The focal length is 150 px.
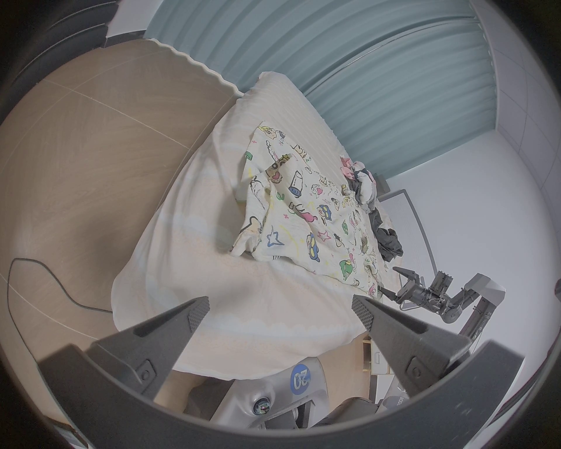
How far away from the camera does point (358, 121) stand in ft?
4.260

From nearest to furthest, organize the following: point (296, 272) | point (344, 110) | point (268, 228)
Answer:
point (268, 228) → point (296, 272) → point (344, 110)

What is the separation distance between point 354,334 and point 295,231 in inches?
13.09

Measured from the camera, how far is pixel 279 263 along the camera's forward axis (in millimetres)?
178

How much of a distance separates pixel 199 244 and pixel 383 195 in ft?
7.815

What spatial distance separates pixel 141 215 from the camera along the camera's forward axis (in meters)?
0.394

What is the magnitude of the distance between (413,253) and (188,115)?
2.289m

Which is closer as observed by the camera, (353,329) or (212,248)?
(212,248)

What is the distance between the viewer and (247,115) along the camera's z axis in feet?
0.968

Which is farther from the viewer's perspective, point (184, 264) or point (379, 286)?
point (379, 286)

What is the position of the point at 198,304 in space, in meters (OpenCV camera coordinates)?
(-0.049, 0.048, 0.078)

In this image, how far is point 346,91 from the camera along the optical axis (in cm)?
104.6

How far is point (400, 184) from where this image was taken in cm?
175.6

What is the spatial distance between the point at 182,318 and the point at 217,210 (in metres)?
0.117

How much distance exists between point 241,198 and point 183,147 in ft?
2.155

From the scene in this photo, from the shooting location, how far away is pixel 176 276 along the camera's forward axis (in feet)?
0.363

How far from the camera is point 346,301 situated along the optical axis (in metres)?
0.268

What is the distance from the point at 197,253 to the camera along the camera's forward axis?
0.128 meters

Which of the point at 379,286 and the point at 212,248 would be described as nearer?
the point at 212,248

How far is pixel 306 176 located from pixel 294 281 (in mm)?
248

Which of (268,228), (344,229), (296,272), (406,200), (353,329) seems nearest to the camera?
(268,228)

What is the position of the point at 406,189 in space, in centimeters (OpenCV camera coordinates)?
(173.0, -47.5, 165.9)

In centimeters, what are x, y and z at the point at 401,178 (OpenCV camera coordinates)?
(176.6, -67.5, 177.6)
